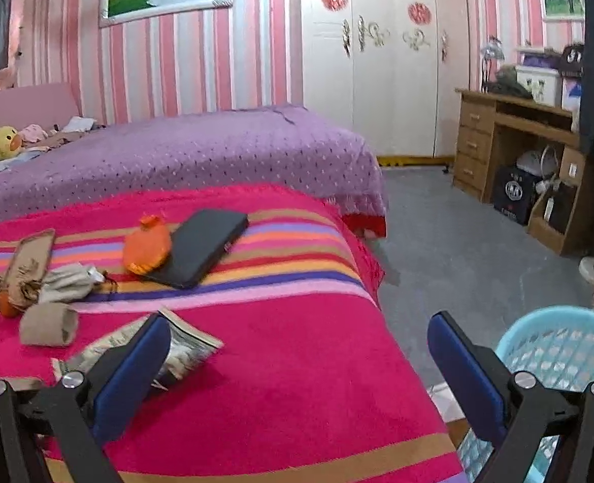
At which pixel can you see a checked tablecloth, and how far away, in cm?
No checked tablecloth visible.
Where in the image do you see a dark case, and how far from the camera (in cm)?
<201, 247>, 34.3 cm
